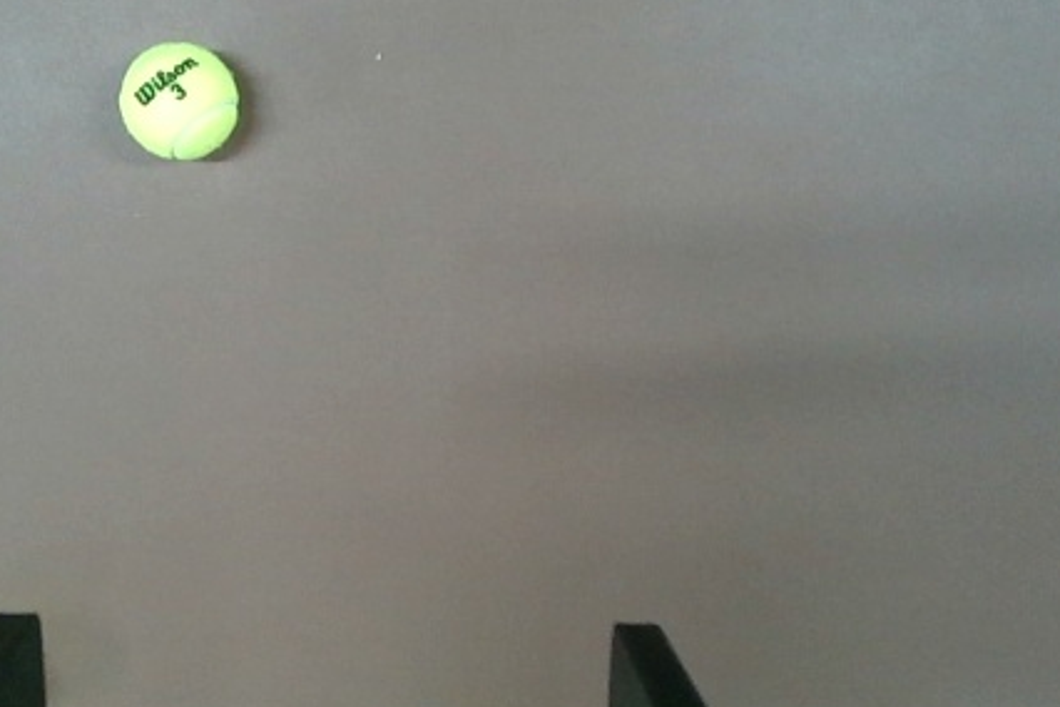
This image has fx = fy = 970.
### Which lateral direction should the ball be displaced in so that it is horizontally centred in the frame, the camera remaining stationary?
right

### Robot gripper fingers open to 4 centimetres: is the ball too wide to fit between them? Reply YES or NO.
YES

